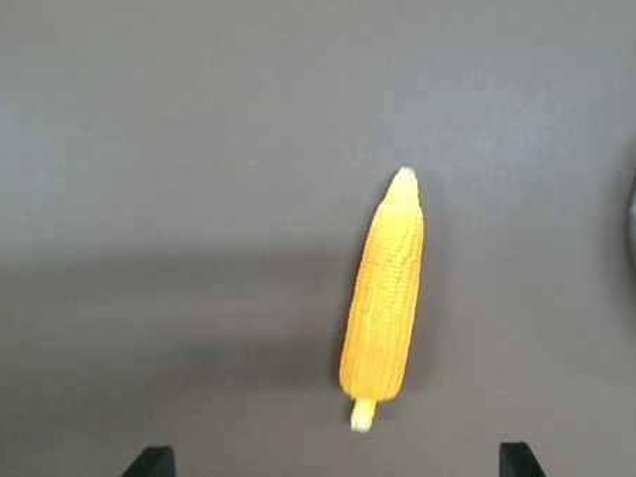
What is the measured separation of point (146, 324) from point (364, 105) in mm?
253

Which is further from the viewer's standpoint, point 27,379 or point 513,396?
point 27,379

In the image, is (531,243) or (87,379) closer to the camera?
(531,243)

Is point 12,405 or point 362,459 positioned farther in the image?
point 12,405

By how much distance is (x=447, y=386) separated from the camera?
1.457ft

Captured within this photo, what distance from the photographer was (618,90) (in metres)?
0.406

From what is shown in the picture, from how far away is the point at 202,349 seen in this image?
18.37 inches

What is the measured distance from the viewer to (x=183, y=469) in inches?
18.80

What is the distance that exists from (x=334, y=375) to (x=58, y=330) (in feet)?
0.767

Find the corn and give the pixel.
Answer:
[384, 295]

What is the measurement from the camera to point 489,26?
0.415 m

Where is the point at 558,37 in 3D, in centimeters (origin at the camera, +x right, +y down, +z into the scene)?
(18.6, -15.5, 40.9)

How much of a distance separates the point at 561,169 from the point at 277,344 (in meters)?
0.269

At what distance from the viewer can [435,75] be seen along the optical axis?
424 mm

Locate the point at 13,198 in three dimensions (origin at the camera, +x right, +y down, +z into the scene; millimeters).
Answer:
(-247, -33, 475)

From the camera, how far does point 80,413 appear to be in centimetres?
48.4

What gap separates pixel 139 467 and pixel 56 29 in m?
0.422

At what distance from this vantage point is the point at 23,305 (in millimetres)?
482
